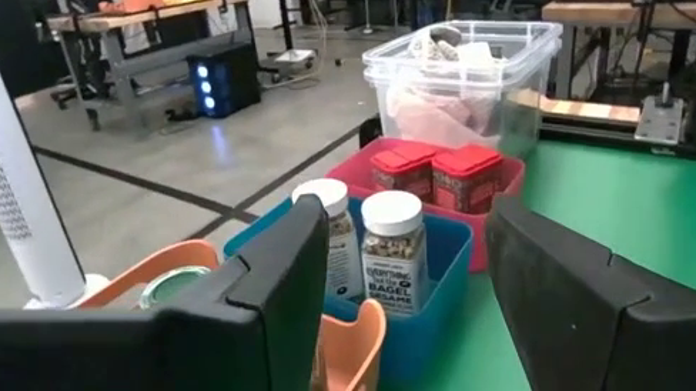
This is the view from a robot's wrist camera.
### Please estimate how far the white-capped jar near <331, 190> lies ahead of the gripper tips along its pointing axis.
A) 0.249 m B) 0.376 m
A)

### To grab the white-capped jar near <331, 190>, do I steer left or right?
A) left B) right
A)

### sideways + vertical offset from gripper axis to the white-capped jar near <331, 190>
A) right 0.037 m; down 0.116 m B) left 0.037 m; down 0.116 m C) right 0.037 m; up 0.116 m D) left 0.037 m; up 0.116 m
B)

